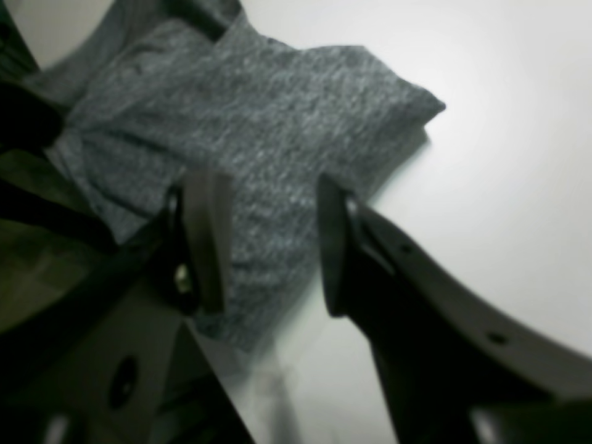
Looking through the camera, the surface at [489, 252] is about 18.2 cm away.
Looking through the camera, the surface at [65, 92] is about 28.0 cm away.
Looking through the camera, the surface at [444, 82] is about 21.3 cm away.
Looking through the camera, the surface at [314, 343] is about 18.5 cm away.
Looking through the camera, the surface at [527, 113] is about 19.9 cm away.
Looking through the camera, the surface at [393, 215] is about 19.6 cm away.
